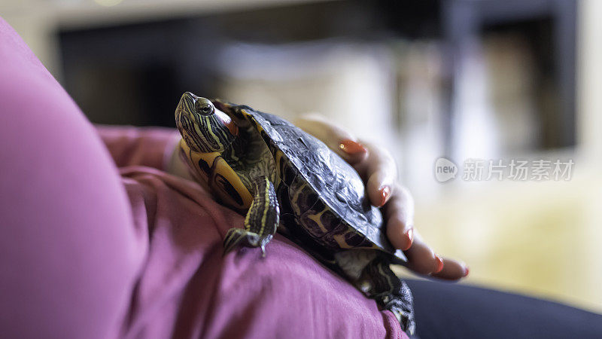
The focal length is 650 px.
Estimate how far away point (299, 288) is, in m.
0.323
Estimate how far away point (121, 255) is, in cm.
29.2
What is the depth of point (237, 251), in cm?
33.1
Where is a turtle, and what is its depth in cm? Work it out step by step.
Location: (290, 193)
Edge pixels: (180, 101), (415, 322)
Size in pixels = √((415 − 180)² + (322 − 101)²) = 323 px
Actual size ≈ 19.0 cm
Distance from the camera = focal length × actual size ÷ size in pixels = 650 × 19.0 ÷ 323 = 38.2 cm
